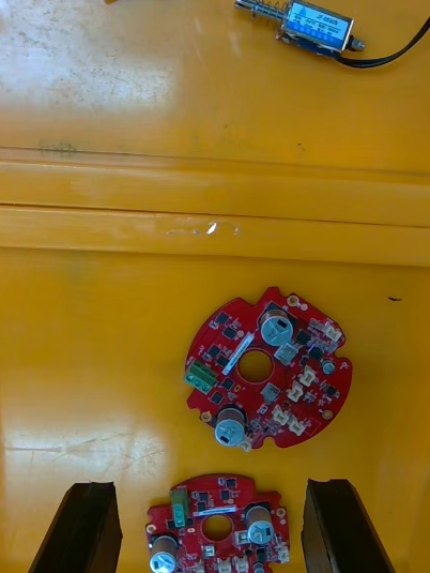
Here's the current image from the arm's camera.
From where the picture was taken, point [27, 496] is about 0.261 metres away.
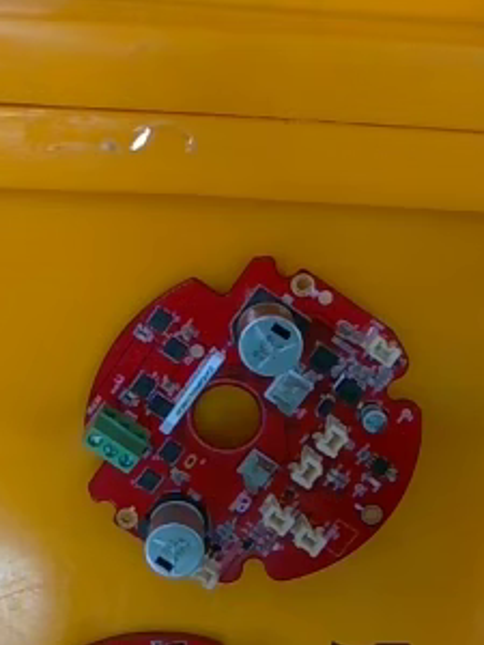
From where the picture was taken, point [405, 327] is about 0.246 metres away.
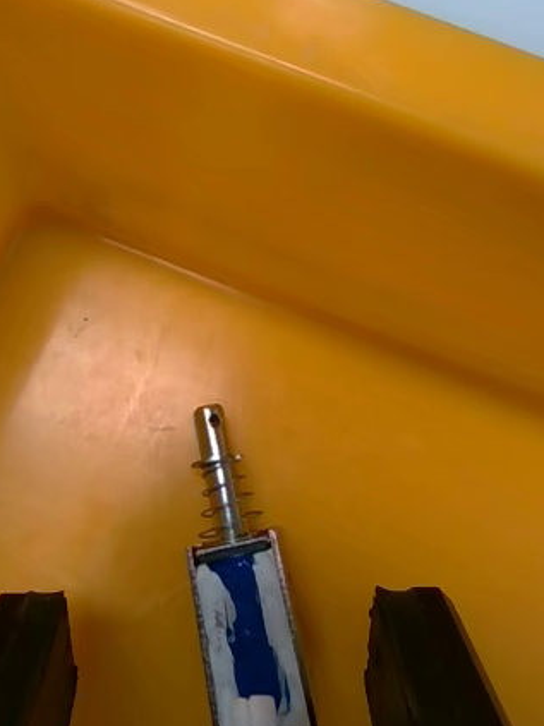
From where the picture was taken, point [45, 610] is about 0.098 metres away.
